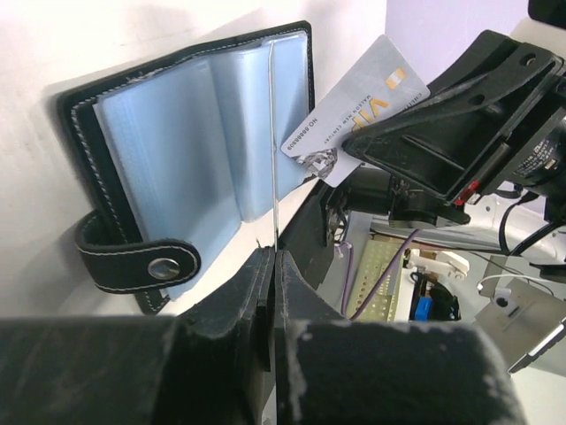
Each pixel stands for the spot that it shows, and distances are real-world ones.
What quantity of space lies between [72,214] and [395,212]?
1.248 feet

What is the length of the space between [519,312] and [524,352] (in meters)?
0.18

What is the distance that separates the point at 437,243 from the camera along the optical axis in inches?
26.75

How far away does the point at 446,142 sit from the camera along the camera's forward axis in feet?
0.75

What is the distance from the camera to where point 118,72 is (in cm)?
12.5

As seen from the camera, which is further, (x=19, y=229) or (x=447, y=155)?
(x=447, y=155)

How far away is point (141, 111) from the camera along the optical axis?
13.0 centimetres

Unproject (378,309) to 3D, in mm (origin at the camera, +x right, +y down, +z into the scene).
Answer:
(176, 179, 660)

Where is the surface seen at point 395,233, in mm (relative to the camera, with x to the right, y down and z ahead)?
(244, 39, 775)

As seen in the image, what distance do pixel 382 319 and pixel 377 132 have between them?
1.681 ft

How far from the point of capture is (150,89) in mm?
132

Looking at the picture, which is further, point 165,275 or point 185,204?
point 185,204

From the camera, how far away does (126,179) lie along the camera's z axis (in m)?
0.13

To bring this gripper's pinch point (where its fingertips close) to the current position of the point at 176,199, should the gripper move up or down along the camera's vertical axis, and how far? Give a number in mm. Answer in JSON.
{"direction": "up", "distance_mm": 23}

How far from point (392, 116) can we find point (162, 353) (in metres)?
0.22

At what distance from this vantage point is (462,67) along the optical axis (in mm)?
227

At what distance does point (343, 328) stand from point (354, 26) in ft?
1.46

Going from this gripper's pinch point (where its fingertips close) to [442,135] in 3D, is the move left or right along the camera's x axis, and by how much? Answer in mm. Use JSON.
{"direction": "right", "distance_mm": 106}

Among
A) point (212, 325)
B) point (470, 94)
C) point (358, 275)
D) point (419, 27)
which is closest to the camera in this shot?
point (212, 325)

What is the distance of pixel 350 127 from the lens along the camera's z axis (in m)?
0.22

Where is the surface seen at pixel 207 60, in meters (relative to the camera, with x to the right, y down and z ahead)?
(-0.037, -0.072, 0.159)

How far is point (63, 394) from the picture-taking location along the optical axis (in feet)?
0.10

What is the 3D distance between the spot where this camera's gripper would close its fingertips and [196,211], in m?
0.05

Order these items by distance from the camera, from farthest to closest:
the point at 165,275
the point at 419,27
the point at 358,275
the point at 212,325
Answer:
the point at 358,275
the point at 419,27
the point at 165,275
the point at 212,325

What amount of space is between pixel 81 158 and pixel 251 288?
0.235 feet

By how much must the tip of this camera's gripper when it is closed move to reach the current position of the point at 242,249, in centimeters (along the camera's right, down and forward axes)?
(-2.6, 0.7, 9.2)
